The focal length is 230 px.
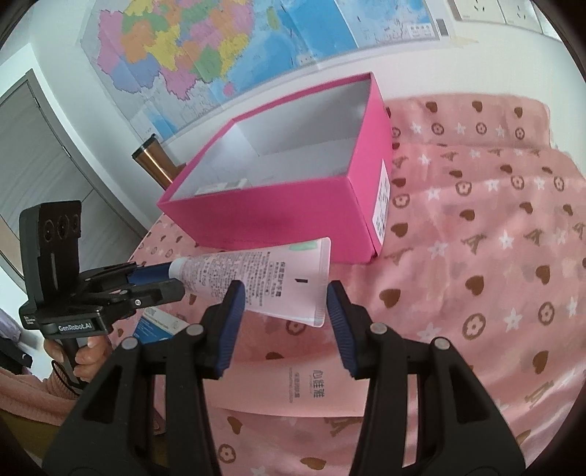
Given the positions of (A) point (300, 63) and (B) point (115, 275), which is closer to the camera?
(B) point (115, 275)

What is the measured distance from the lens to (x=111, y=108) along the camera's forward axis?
0.583 m

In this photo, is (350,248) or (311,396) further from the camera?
(350,248)

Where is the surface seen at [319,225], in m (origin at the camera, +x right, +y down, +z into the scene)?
(0.028, -0.004, 0.178)

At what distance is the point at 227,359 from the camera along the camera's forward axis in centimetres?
7.4

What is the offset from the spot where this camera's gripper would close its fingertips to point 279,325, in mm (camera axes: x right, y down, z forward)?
(-6, 54, 72)

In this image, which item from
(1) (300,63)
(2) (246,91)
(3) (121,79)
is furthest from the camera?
(3) (121,79)

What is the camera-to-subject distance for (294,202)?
168 mm

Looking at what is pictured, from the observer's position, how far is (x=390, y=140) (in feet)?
0.886

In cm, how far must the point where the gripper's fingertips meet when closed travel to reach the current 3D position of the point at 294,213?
7.1

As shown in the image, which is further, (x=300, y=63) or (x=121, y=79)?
(x=121, y=79)

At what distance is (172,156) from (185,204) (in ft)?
1.780

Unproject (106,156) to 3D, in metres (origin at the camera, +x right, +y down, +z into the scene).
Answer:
(-1.014, -0.419, 0.940)

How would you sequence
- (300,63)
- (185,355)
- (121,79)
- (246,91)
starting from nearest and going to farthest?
(185,355) < (300,63) < (246,91) < (121,79)

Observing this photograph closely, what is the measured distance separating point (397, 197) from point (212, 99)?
1.437ft

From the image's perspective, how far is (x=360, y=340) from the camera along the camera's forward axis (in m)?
0.071

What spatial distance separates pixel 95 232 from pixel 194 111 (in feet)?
3.901

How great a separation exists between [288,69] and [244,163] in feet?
0.690

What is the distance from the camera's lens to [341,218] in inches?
6.34

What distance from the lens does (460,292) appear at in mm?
134

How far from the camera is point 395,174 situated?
0.260 meters

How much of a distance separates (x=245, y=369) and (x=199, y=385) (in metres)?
0.124

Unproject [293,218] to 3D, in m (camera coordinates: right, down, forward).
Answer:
(0.008, -0.009, 0.186)

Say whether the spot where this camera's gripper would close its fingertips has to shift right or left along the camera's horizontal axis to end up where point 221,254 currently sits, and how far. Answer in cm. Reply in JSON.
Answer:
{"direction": "left", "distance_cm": 4.8}

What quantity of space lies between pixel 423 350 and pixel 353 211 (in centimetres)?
10.4

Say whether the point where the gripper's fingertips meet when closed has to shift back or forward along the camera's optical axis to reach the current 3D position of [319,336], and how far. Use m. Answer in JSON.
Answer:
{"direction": "forward", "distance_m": 0.046}

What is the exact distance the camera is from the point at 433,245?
0.564ft
